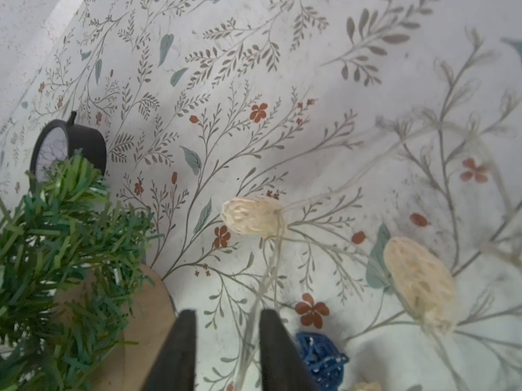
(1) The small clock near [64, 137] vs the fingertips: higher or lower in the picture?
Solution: higher
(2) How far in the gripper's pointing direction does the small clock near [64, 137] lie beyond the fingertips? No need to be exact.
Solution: 0.22 m
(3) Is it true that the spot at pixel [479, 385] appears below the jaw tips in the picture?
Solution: yes
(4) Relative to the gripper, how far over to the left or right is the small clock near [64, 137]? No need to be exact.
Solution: 0.17 m to the left
